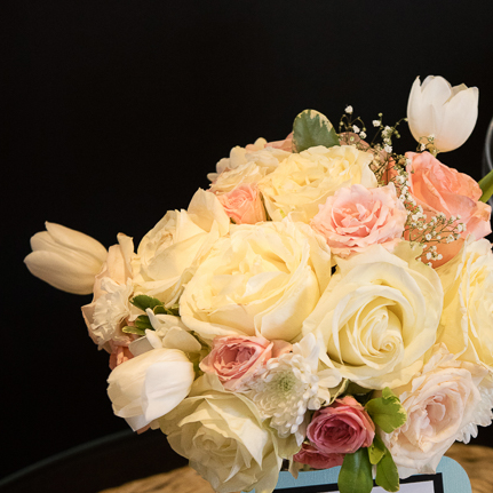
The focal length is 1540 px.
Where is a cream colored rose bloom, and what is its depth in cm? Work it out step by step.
Position in the image: (257, 283)
Opposite edges: (182, 319), (327, 248)
Apparent span = √((327 − 182)² + (319 − 248)²) = 161 px
True span ≈ 8.0 cm
Distance from the camera = focal length × true span / apparent span = 1540 × 8.0 / 161 = 76.5 cm
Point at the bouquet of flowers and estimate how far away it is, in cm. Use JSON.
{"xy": [310, 305], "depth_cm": 76.4}
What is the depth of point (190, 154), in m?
1.349
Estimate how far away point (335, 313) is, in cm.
74.6
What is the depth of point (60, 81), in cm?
129.2
